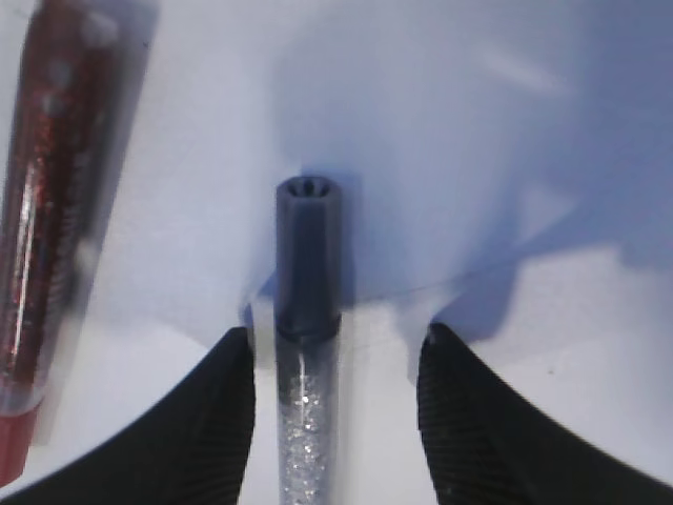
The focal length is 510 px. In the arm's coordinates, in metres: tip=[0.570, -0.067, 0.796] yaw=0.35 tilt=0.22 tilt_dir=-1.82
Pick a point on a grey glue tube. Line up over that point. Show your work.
Grey glue tube: pixel (307, 307)
Where the gripper would land: (333, 340)
Gap right in the image ≈ -0.005 m
Gap up in the image ≈ 0.020 m
Image right, in the arm's axes = (cos(yaw), sin(yaw)) = (cos(0.35), sin(0.35)) = (0.939, 0.343)
Image up, in the arm's axes = (-sin(yaw), cos(yaw)) = (-0.343, 0.939)
Move = gap right · image right + gap up · image up = -0.005 · (0.939, 0.343) + 0.020 · (-0.343, 0.939) = (-0.012, 0.017) m
Target = tip + move = (0.570, -0.067) + (-0.012, 0.017) = (0.558, -0.050) m
Distance to move = √((-0.012)² + 0.017²) = 0.021 m
Already lined up (within 0.02 m)? 0.021 ≥ 0.02, so no
